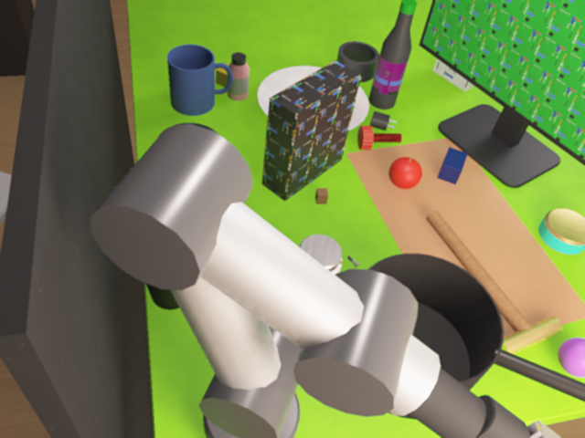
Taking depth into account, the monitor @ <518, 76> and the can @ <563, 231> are 0.308 m apart.
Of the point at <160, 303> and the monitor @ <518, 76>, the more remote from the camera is the monitor @ <518, 76>.
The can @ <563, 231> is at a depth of 0.965 m.
